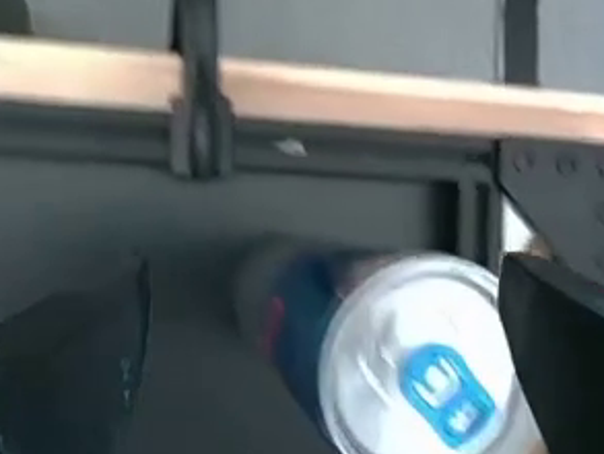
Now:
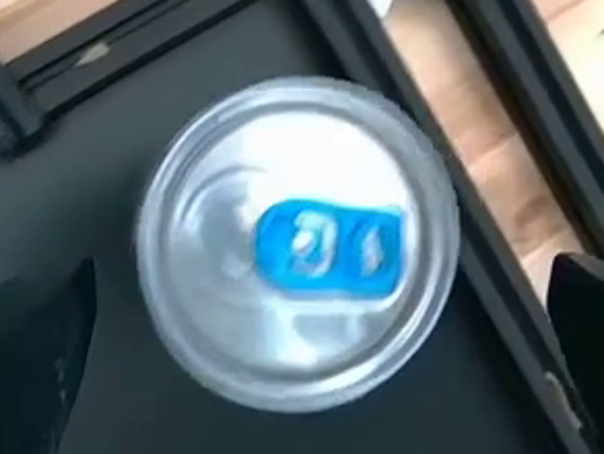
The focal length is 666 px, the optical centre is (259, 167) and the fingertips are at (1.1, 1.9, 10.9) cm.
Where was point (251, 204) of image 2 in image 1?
[415, 329]
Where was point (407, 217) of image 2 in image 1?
[500, 412]
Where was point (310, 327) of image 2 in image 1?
[404, 436]
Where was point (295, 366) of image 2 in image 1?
out of view
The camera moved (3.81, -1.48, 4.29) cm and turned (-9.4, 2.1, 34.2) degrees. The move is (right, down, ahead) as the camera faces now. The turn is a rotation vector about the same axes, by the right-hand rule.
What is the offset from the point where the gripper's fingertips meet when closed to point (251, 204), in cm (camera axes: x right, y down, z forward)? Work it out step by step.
In image 1: (415, 329)
Lens distortion: small
Without the rotation = (415, 329) rotated by (9.4, -2.1, -34.2) degrees = (420, 117)
Parallax in x = 420 - 251 = 169 px
Pixels from centre = 420 - 259 = 161 px
Depth = (focal length * move right - pixels from centre * move ahead) / parallax = (666 * 3.81 - 161 * 4.29) / 169 = (2537.46 - 690.69) / 169 = 1846.77 / 169 = 10.9 cm
Right of the camera = (x - centre x) * depth / focal length = (251 - 259) * 10.9 / 666 = -0.1 cm
Down from the camera = (y - centre y) * depth / focal length = (204 - 167) * 10.9 / 666 = 0.6 cm
Offset = (right, down, depth) - fingertips = (-0.1, 0.6, 10.9) - (1.1, 1.9, 10.9) = (-1.2, -1.3, 0.0) cm
Between the fingers? maybe
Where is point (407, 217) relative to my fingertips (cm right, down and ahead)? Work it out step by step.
In image 1: (500, 412)
Lens distortion: small
Without the rotation = (500, 412) rotated by (9.4, -2.1, -34.2) degrees = (529, 137)
Parallax in x = 529 - 407 = 122 px
Pixels from centre = 529 - 259 = 270 px
Depth = (focal length * move right - pixels from centre * move ahead) / parallax = (666 * 3.81 - 270 * 4.29) / 122 = (2537.46 - 1158.3) / 122 = 1379.16 / 122 = 11.3 cm
Right of the camera = (x - centre x) * depth / focal length = (407 - 259) * 11.3 / 666 = 2.5 cm
Down from the camera = (y - centre y) * depth / focal length = (217 - 167) * 11.3 / 666 = 0.8 cm
Offset = (right, down, depth) - fingertips = (2.5, 0.8, 11.3) - (1.1, 1.9, 10.9) = (1.4, -1.1, 0.4) cm
Between the fingers? maybe
